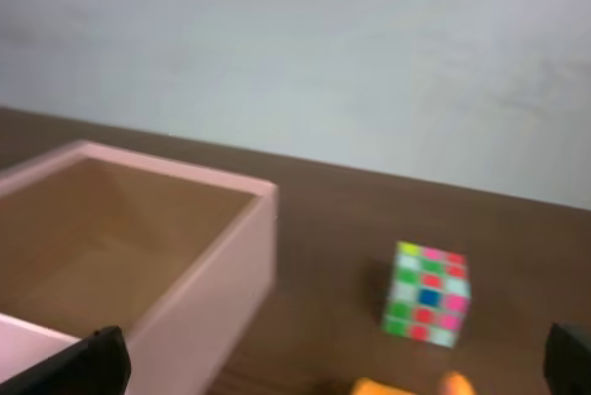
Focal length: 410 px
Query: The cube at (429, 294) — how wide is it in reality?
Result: 2in
